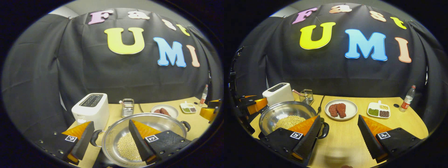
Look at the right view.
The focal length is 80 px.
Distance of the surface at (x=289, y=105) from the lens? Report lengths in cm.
29.6 cm.
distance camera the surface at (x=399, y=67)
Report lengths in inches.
19.2 in.
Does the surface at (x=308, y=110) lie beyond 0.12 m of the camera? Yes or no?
Yes.
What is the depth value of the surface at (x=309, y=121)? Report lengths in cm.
11.5 cm.
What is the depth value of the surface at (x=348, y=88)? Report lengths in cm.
62.5 cm.
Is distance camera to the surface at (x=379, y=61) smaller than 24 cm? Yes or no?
No.
